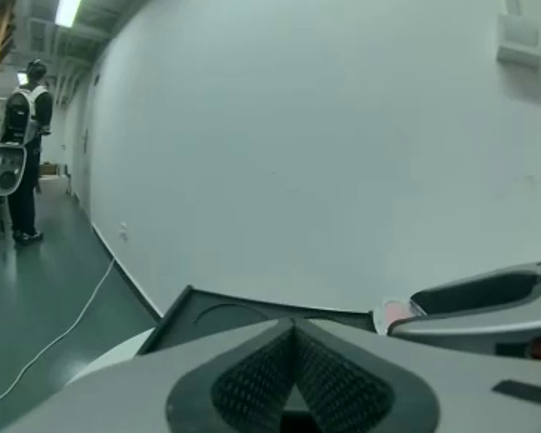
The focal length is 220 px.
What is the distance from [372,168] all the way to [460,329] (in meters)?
0.416

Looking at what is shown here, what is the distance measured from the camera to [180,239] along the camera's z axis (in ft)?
3.178

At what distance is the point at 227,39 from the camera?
697 mm

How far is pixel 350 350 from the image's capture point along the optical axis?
72 millimetres

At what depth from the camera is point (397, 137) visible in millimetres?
397

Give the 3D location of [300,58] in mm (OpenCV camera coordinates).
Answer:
(73, -426, 520)

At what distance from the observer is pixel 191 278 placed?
0.933 meters

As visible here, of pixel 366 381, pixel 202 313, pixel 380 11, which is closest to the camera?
pixel 366 381

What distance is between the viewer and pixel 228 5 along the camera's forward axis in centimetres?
68.6

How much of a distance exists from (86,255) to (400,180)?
2.603 metres

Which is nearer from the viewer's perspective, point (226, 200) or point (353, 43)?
point (353, 43)

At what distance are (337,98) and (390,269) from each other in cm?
40.6

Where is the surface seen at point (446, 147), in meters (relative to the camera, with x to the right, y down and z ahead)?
(0.333, -0.130, 0.339)

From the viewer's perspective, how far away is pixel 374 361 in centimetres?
6.2

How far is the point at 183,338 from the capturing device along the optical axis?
199 millimetres

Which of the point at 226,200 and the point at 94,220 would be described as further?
the point at 94,220

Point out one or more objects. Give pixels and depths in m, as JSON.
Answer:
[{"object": "box", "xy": [220, 312], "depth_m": 0.248}]

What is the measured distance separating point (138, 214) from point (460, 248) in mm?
1513
